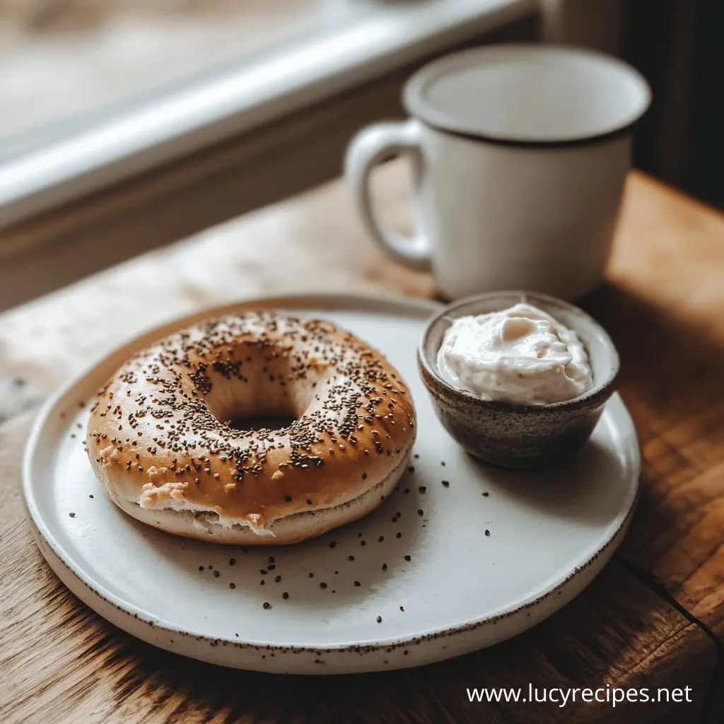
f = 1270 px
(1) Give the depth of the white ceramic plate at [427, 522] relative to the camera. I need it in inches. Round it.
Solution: Close to 17in.
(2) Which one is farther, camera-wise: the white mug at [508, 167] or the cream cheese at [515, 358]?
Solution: The white mug, by depth.
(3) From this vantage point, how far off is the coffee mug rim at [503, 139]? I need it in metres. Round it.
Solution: That's 0.48m.
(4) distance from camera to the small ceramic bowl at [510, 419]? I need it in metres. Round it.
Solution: Depth: 0.42m.
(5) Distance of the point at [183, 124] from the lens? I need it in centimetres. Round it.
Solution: The camera is 69cm from the point at [183, 124].
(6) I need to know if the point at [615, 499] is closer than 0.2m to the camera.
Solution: Nope
